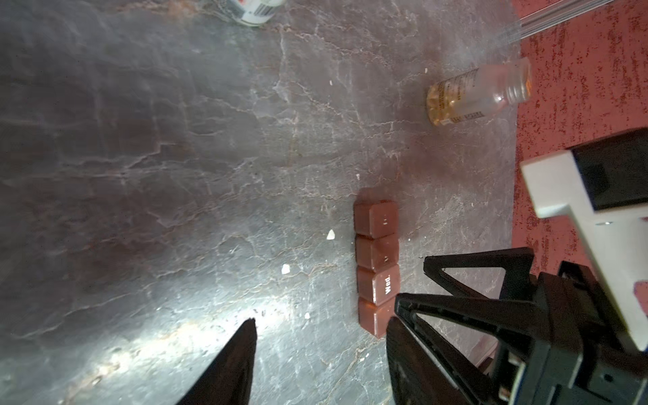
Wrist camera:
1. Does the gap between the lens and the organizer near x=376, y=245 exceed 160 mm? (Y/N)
Y
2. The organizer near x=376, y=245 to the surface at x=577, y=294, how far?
121 mm
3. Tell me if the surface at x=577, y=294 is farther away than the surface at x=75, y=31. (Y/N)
Y
